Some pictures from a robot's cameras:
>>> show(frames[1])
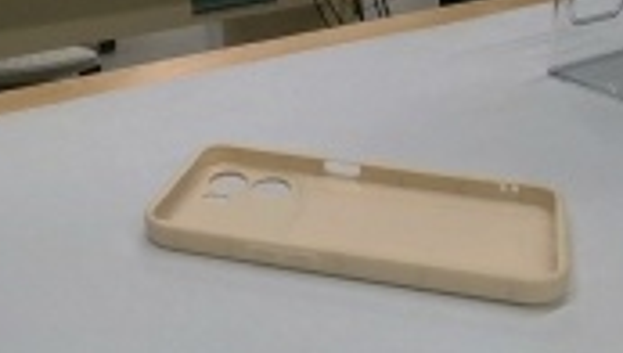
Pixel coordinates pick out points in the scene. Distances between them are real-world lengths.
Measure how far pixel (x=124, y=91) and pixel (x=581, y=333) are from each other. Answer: That's roughly 313 millimetres.
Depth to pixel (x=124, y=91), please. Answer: About 484 millimetres from the camera.
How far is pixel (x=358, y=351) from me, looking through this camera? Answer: Looks like 268 millimetres.
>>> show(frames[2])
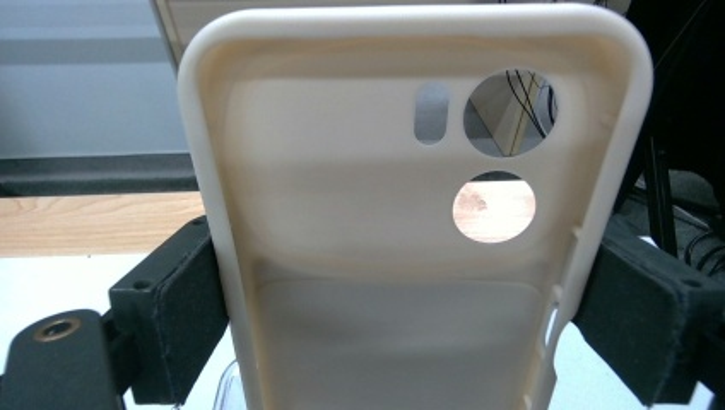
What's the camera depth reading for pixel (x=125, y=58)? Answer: Maybe 1169 millimetres.
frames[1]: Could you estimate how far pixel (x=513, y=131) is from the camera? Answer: Roughly 432 millimetres from the viewpoint.
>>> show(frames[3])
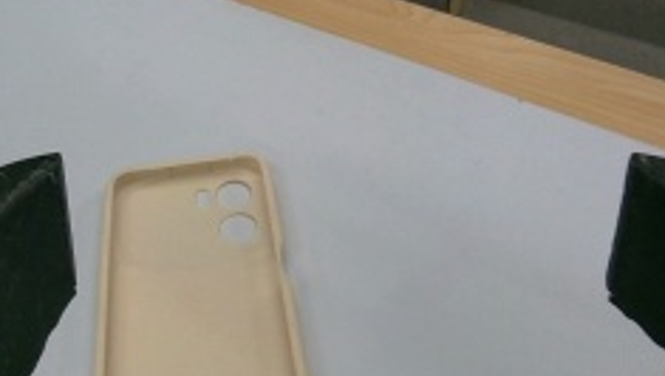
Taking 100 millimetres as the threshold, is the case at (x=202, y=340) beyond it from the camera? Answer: Yes
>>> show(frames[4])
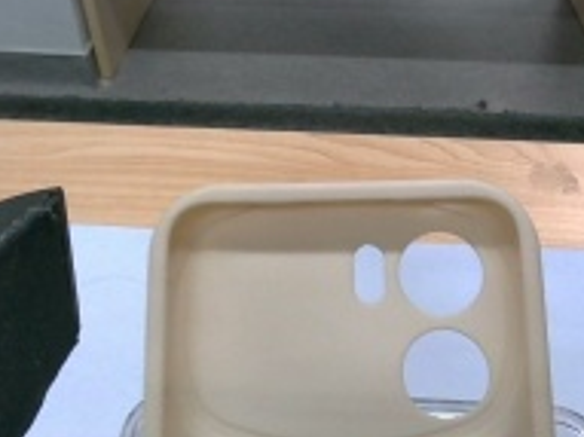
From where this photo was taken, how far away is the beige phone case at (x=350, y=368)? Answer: It's about 143 millimetres away.
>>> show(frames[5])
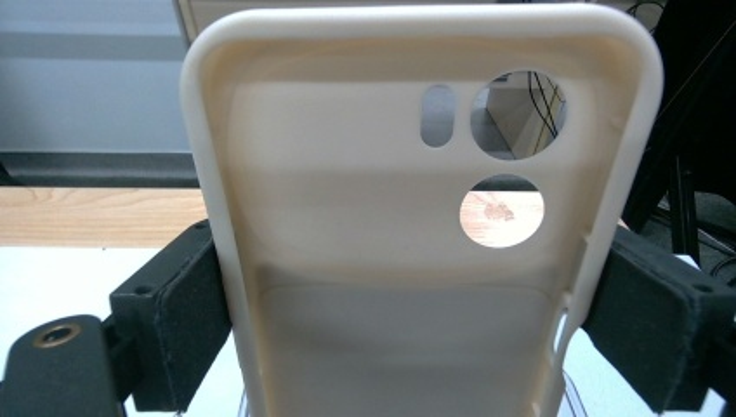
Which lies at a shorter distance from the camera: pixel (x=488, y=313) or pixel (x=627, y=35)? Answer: Pixel (x=627, y=35) is closer.
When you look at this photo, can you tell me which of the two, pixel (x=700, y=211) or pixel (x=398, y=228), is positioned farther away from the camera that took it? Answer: Pixel (x=700, y=211).
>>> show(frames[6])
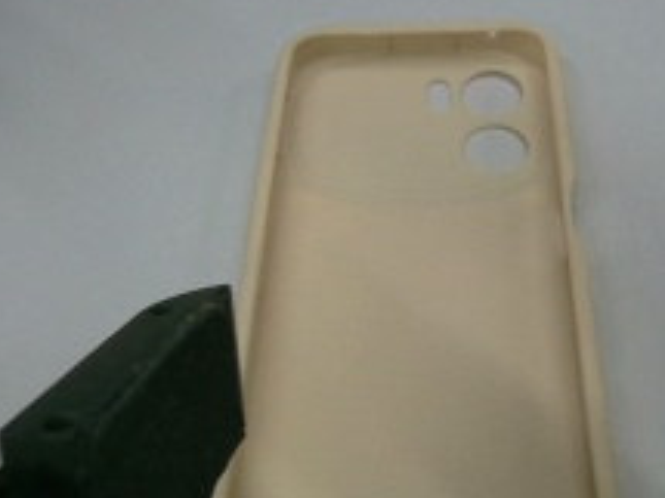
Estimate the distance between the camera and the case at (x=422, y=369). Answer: It's about 153 millimetres away.
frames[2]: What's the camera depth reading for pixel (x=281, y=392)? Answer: Roughly 96 millimetres.
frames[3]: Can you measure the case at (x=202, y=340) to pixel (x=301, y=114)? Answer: My estimate is 147 millimetres.
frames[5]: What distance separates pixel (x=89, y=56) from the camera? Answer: I'd estimate 1183 millimetres.
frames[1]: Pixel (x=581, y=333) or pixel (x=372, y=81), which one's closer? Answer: Pixel (x=581, y=333) is nearer.
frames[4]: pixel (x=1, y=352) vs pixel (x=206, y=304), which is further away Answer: It would be pixel (x=206, y=304).
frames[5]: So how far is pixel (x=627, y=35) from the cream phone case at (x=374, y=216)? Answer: approx 50 millimetres
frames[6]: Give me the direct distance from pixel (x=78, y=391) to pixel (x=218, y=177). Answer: 126 millimetres or so.
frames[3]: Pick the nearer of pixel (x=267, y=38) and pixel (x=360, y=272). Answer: Pixel (x=360, y=272), by the look of it.
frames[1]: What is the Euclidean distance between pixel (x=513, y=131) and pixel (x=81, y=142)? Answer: Straight line: 234 millimetres.
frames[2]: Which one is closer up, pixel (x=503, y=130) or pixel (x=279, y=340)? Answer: That's pixel (x=279, y=340).
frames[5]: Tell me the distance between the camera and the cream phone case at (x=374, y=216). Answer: Maybe 75 millimetres.
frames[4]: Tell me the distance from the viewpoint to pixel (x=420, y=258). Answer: It's 272 millimetres away.
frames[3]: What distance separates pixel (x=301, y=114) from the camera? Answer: Roughly 350 millimetres.
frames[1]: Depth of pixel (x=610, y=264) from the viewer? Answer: Approximately 316 millimetres.
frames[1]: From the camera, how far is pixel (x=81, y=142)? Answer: The depth is 417 millimetres.
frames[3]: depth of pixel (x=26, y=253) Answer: Pixel (x=26, y=253) sits about 79 millimetres away.
